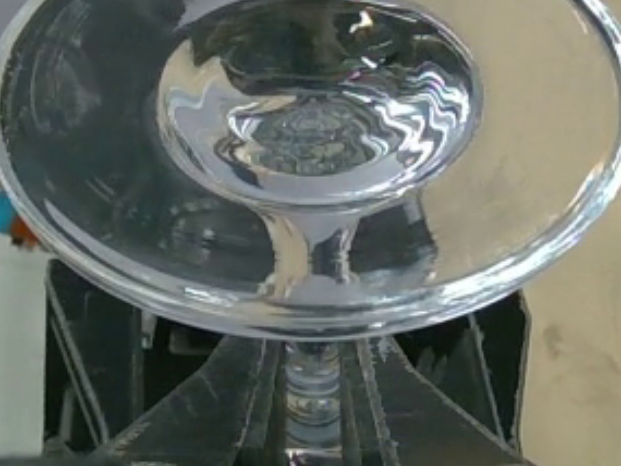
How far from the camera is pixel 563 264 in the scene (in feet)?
1.787

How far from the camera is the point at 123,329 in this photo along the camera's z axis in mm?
219

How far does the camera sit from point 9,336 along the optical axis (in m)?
3.082

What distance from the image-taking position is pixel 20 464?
0.035 metres

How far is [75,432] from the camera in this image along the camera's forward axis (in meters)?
0.250

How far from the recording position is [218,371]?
0.355ft

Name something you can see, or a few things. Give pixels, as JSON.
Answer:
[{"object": "clear wine glass", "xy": [312, 101]}]

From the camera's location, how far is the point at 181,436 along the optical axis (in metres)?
0.086

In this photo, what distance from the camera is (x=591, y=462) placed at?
0.489m
